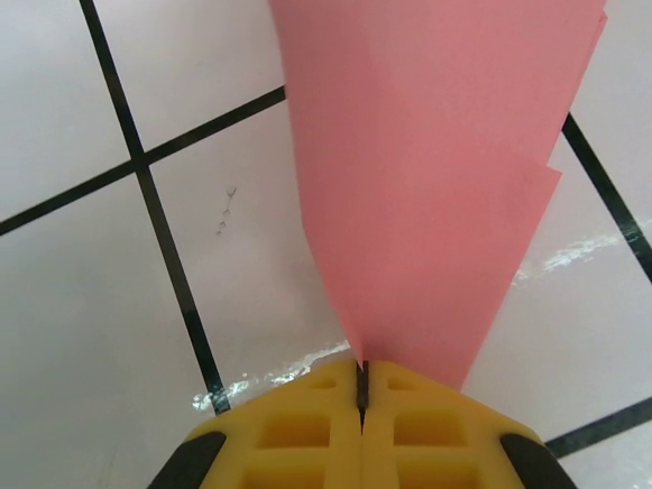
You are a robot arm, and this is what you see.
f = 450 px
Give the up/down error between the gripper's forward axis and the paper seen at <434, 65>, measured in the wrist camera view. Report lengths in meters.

up: 0.059 meters

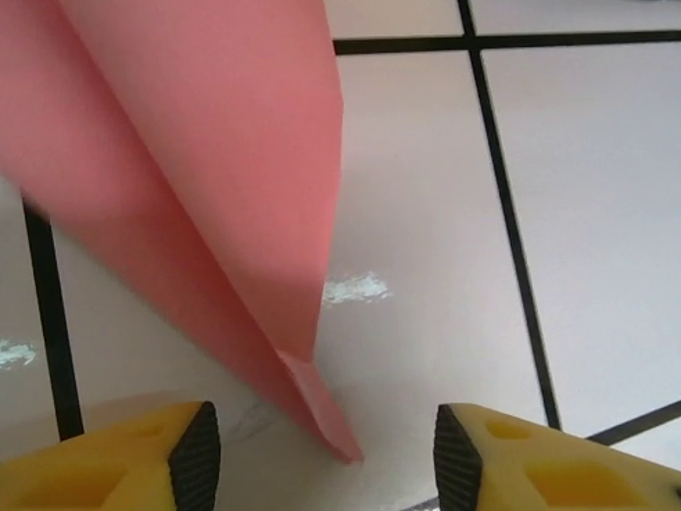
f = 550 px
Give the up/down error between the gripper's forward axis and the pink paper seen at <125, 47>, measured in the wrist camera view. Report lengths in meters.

up: 0.058 meters

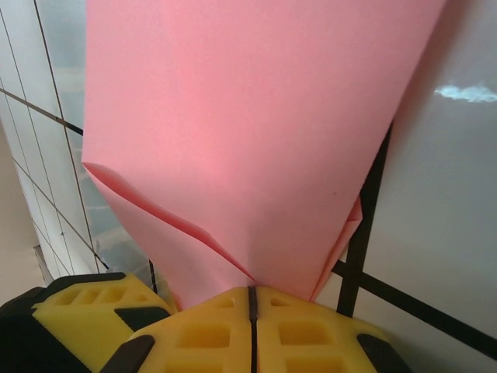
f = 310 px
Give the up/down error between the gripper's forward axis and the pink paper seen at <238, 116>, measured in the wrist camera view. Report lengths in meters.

up: 0.055 meters

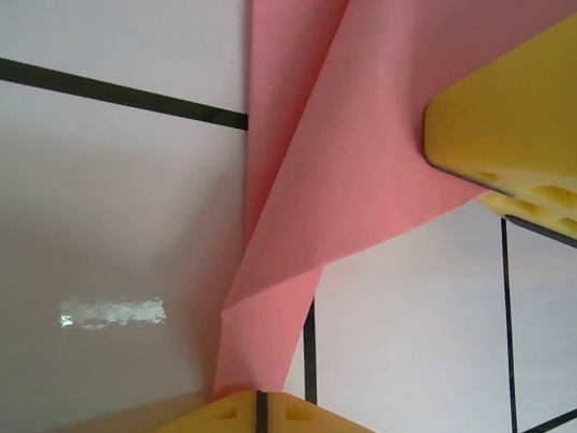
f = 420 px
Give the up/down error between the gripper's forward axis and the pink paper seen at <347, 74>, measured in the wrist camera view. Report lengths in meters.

up: 0.067 meters

